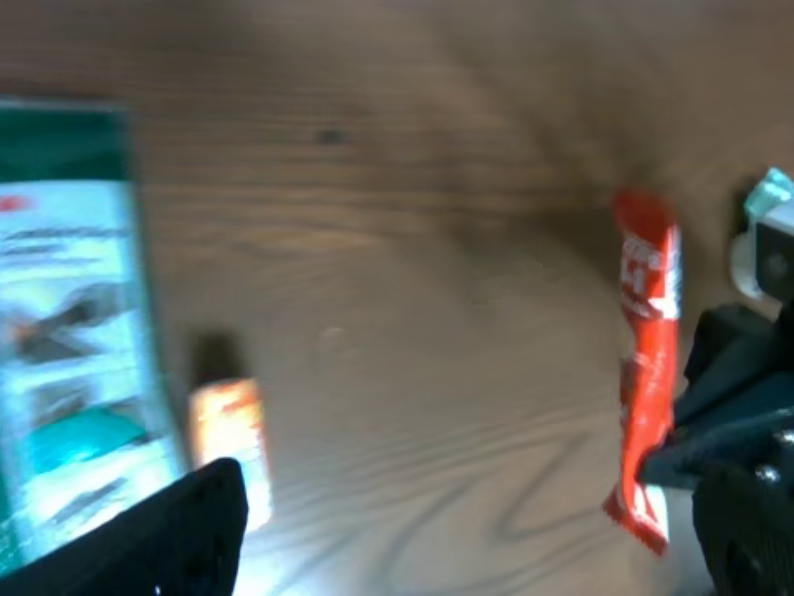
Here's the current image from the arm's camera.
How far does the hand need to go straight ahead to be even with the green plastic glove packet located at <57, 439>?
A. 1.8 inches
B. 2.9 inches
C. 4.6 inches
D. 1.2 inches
C
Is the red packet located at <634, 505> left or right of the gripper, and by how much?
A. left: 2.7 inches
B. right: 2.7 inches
B
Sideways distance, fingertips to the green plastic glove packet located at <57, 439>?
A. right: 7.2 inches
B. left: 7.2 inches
B
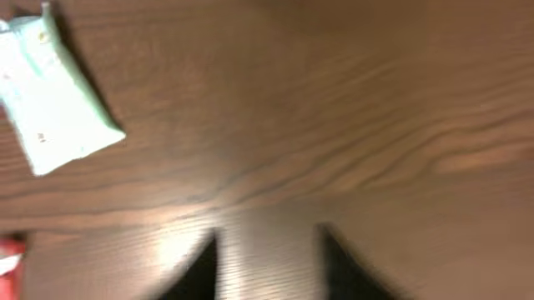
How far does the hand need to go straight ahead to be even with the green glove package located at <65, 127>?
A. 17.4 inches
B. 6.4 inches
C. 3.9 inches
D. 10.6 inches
B
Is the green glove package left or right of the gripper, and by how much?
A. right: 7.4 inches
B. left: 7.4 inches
B
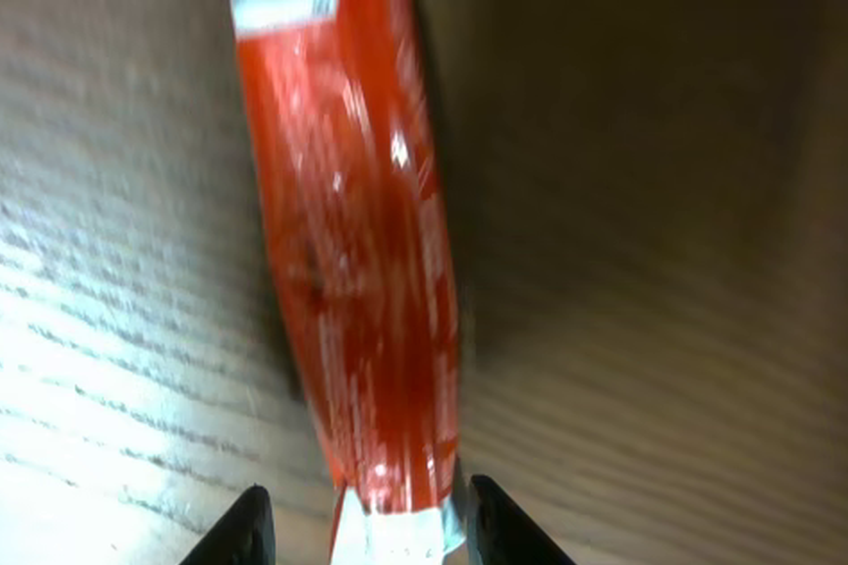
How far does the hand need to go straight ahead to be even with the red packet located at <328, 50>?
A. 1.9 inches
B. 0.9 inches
B
